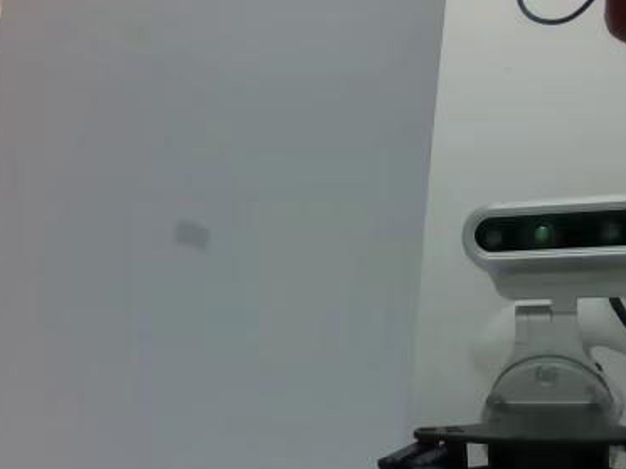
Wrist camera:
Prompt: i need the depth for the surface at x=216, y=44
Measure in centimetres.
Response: 89.8

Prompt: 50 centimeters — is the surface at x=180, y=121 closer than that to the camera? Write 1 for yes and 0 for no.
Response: 0

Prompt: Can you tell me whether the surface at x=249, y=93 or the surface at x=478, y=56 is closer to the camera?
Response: surface at x=249, y=93

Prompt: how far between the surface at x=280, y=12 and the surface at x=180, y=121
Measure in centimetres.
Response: 12.7

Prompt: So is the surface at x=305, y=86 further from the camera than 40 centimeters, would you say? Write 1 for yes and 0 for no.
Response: 1

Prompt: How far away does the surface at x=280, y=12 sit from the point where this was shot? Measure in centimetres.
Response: 89.6

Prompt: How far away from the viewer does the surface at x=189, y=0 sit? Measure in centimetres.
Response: 89.8

